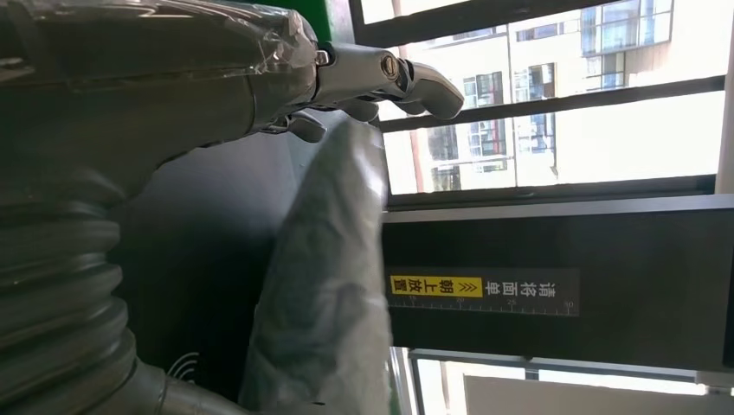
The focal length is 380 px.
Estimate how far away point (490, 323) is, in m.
0.345
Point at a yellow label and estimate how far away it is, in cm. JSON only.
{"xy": [406, 284], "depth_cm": 36.4}
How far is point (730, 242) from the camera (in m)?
0.264
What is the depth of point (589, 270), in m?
0.302
